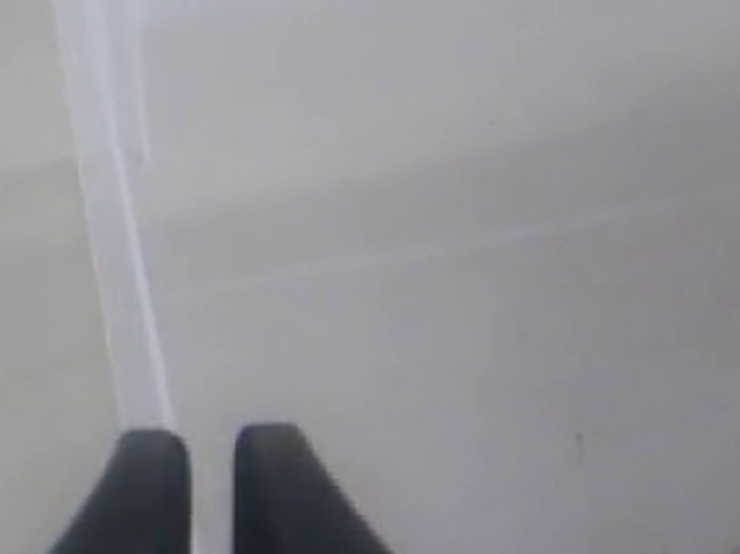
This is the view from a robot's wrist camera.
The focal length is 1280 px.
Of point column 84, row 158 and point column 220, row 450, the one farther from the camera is point column 84, row 158.
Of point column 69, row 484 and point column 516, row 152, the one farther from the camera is point column 516, row 152.
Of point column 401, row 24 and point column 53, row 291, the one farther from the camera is point column 401, row 24.
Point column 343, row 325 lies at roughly 31.6 centimetres from the camera.
